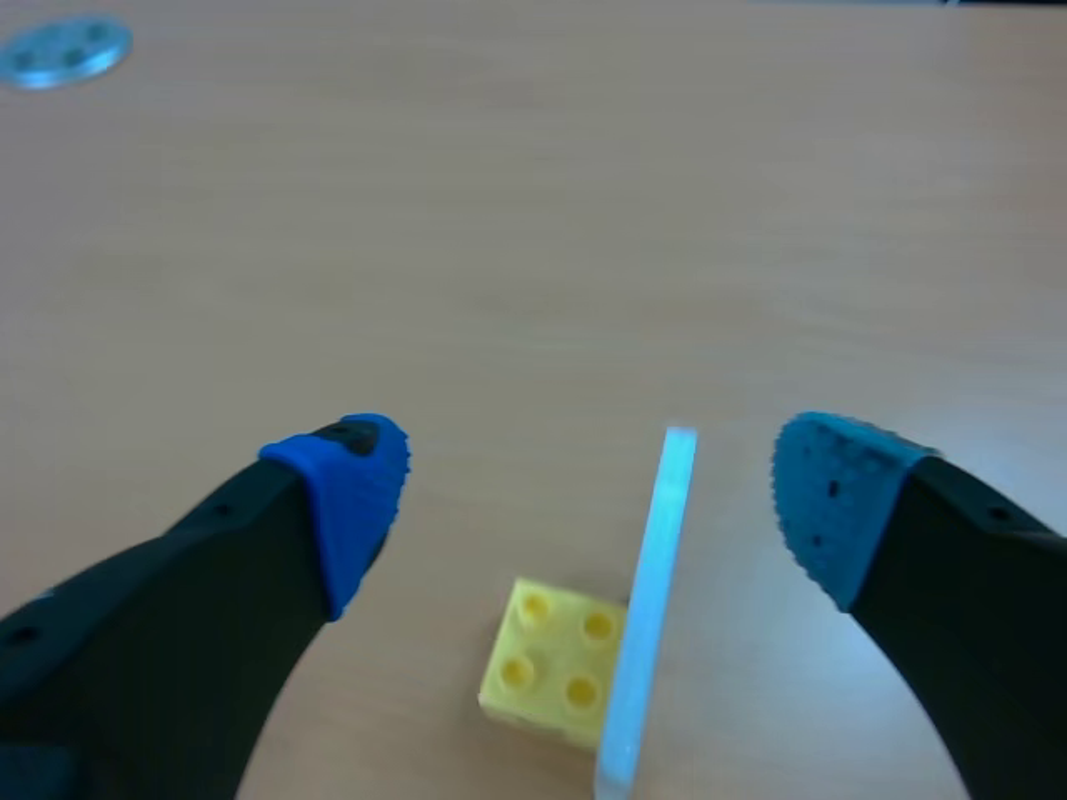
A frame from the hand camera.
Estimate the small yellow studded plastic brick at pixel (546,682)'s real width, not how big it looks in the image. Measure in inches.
1.1
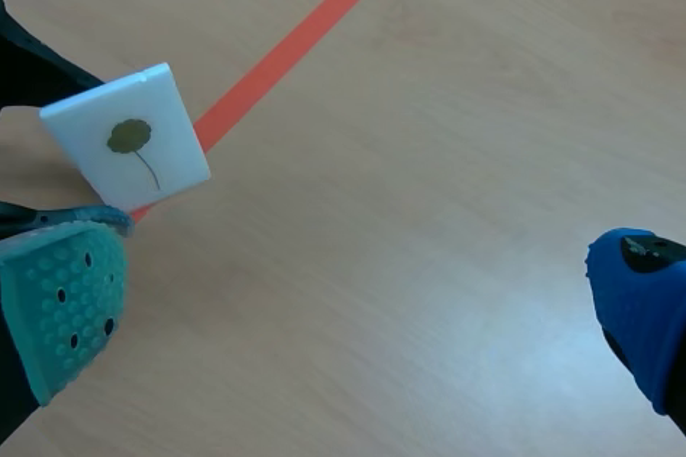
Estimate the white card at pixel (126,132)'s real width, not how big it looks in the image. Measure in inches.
2.2
